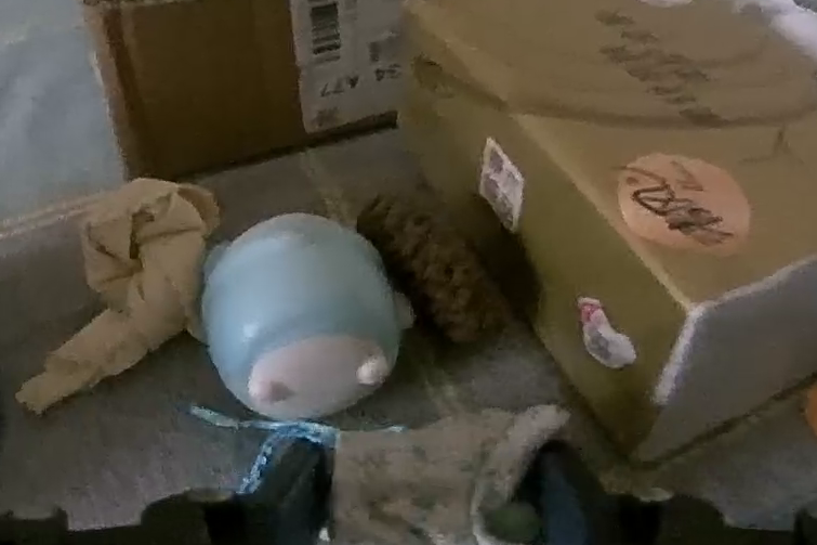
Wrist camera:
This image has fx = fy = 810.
A gripper closing on the light blue pig toy needs an opening of about 0.044 meters.
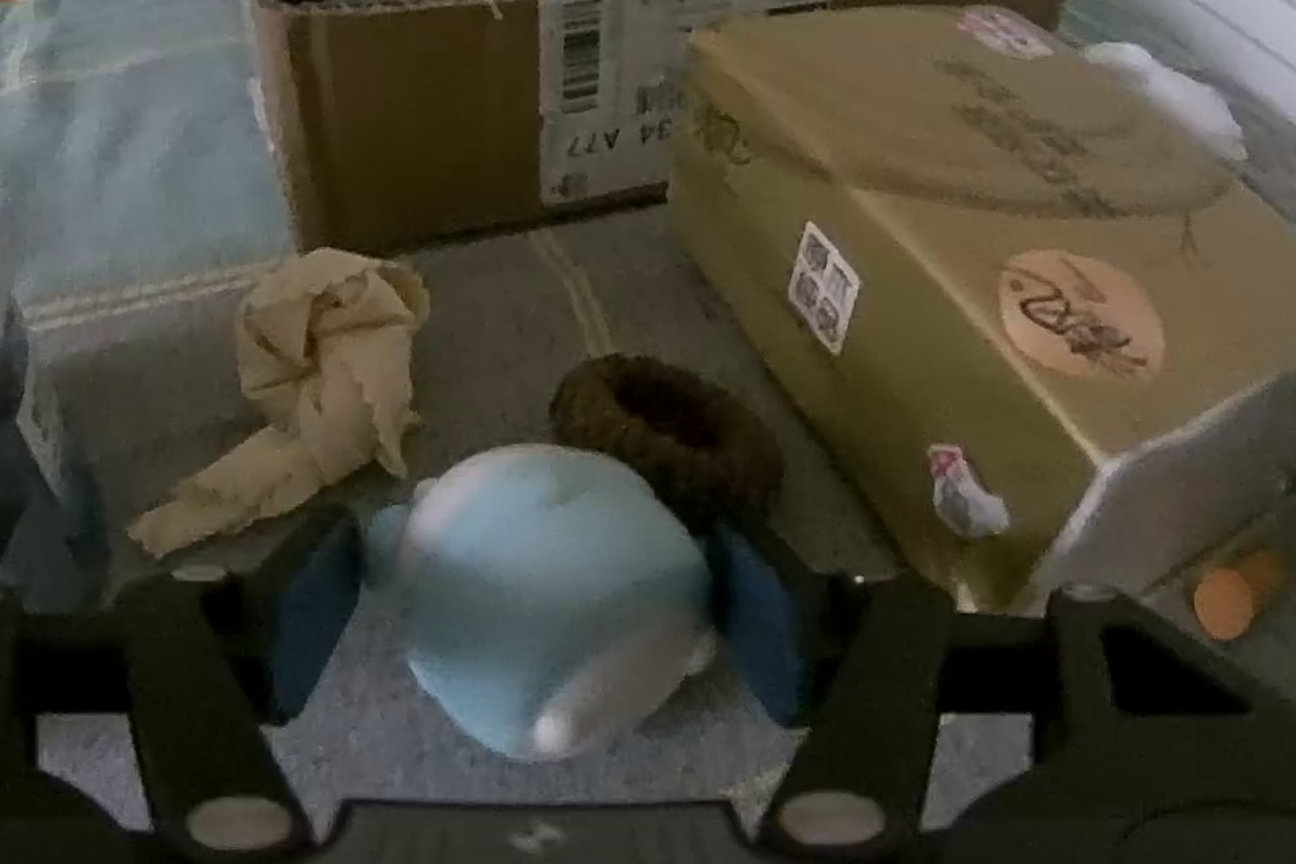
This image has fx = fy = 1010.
A gripper closing on the pale-blue plush toy needs an opening of about 0.040 meters.
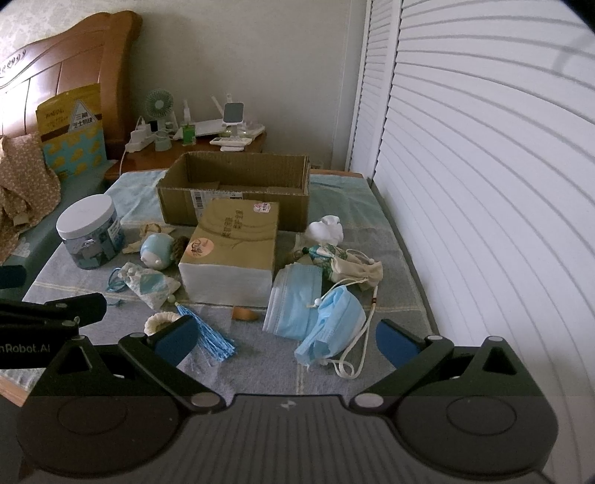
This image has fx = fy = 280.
A gripper closing on the cardboard box near (226,266) needs an opening of about 0.093 meters.
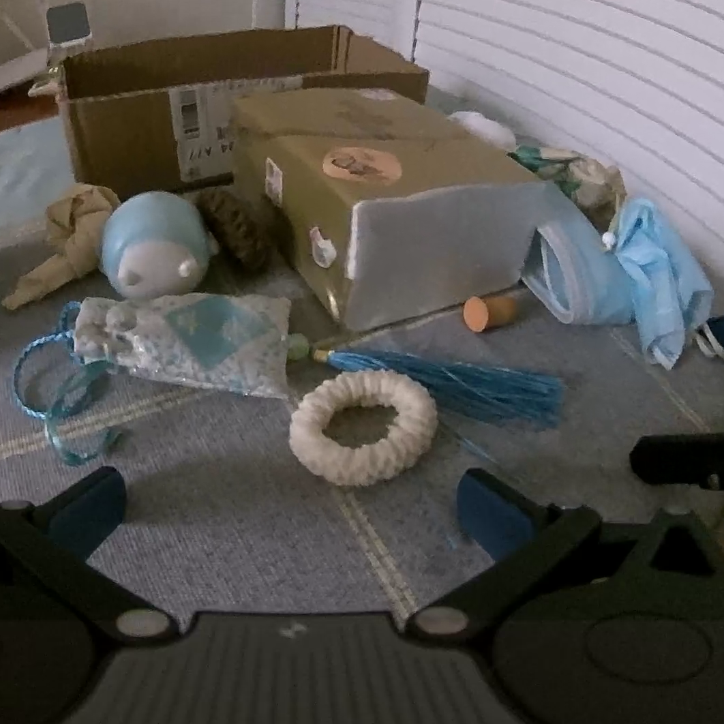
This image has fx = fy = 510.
A gripper closing on the white scrunchie needs an opening of about 0.046 meters.
